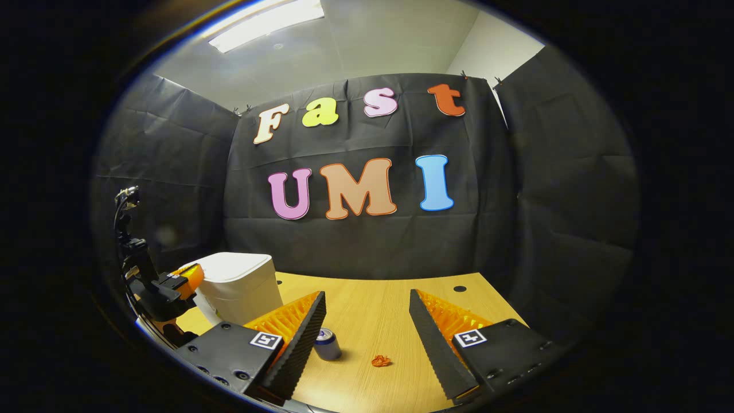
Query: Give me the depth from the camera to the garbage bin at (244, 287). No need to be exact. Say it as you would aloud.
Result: Twenty-eight centimetres.
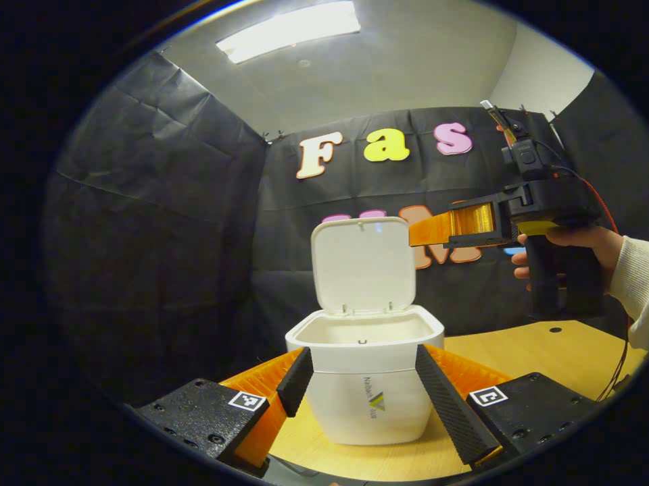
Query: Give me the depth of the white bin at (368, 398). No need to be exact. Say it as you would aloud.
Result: Twenty-one centimetres.
